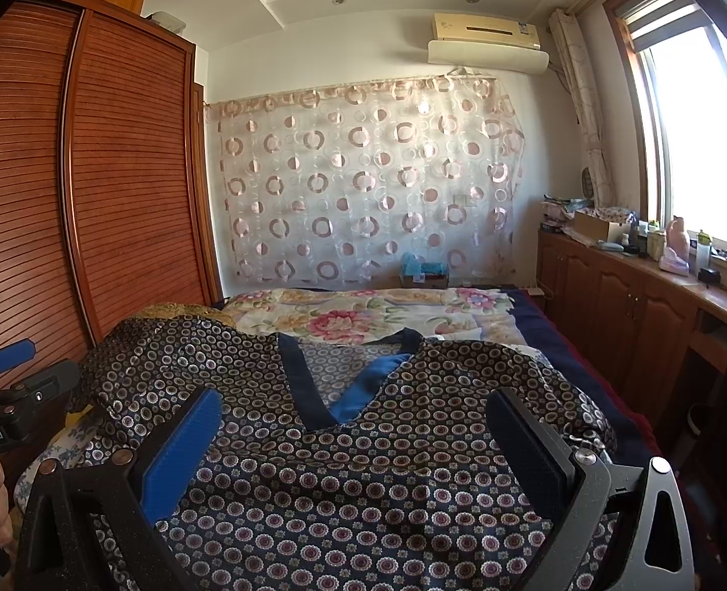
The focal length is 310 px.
Work out whether the V-neck @ (x=321, y=409) or the bed @ (x=381, y=314) is the more distant one. Tell me briefly.
It's the bed.

At what distance from the camera does the spot at (x=483, y=243) appear? Tell me briefly.
2.0 m from the camera.

Please give distance of the bed @ (x=381, y=314) from the V-neck @ (x=321, y=409). Tell me briefly.
roughly 1.0 m

Check if the spot at (x=229, y=77) is closer to camera than the spot at (x=318, y=300).
no

